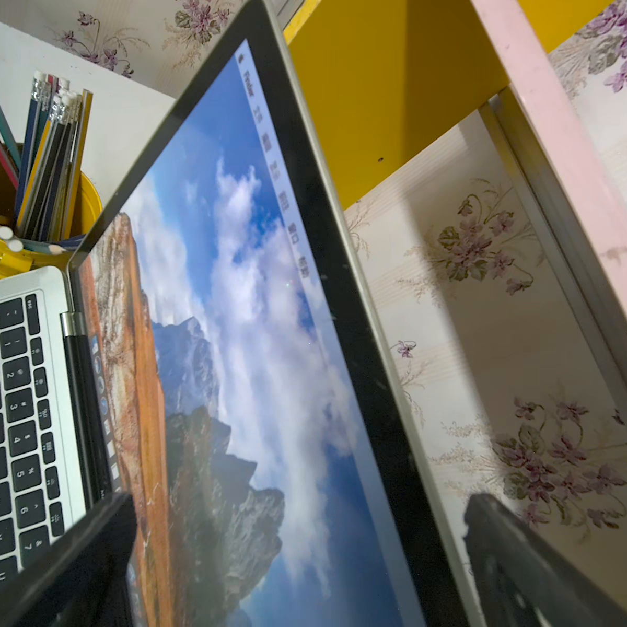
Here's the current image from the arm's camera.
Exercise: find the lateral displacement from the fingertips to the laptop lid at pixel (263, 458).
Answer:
Left: 1.2 centimeters.
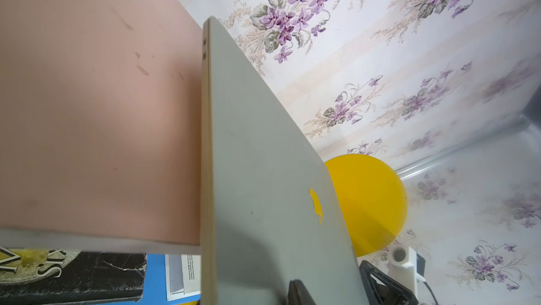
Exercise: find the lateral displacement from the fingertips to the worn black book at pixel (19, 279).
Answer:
Left: 23.6 centimeters.
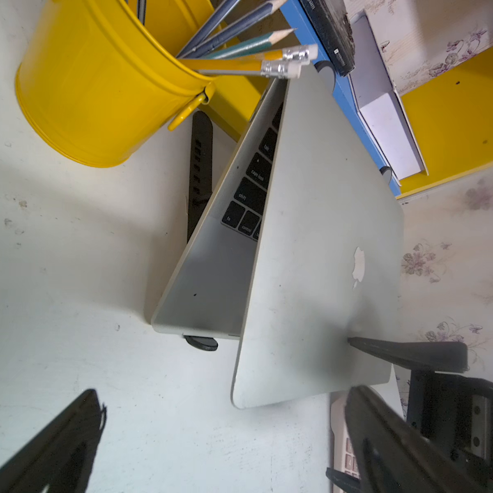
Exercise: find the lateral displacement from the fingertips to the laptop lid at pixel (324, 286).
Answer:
Right: 7.3 centimeters.
